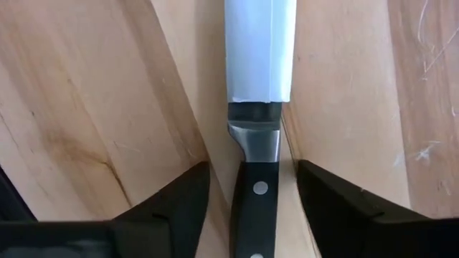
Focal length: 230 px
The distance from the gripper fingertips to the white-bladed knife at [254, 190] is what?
2.4 centimeters
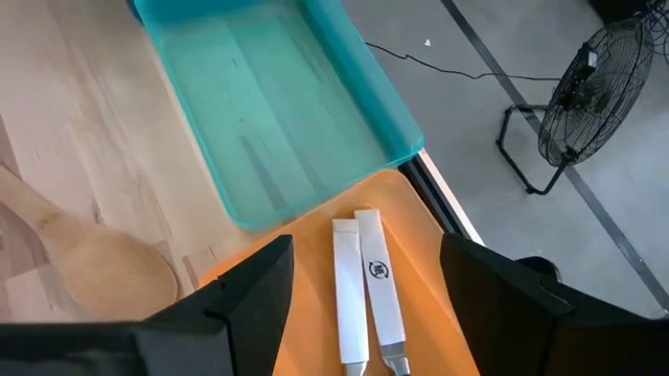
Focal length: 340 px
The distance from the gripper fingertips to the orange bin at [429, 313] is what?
25.0 centimeters
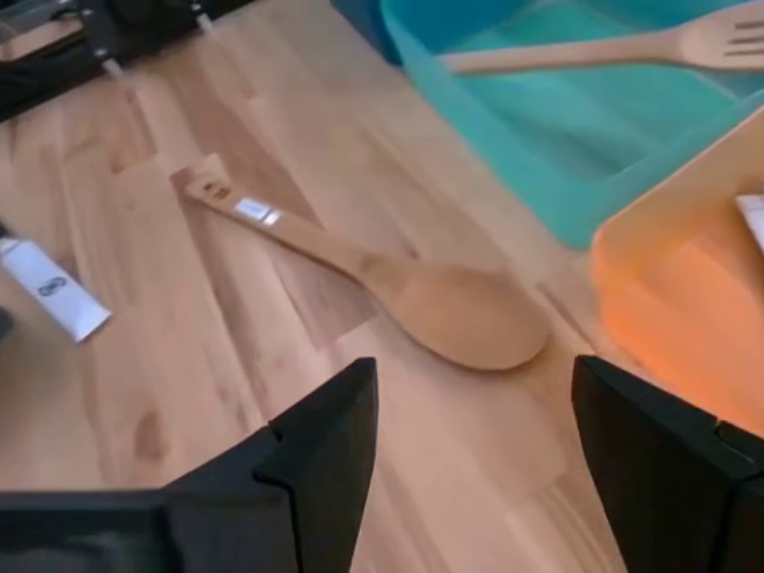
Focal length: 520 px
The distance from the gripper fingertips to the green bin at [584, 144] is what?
29.8 centimeters
